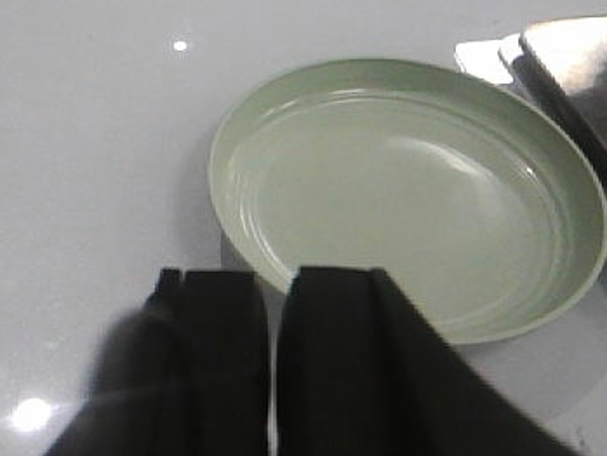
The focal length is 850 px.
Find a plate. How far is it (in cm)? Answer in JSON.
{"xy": [409, 169], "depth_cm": 45.8}
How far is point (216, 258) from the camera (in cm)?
41.0
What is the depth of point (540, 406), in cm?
36.4
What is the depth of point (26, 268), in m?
0.40
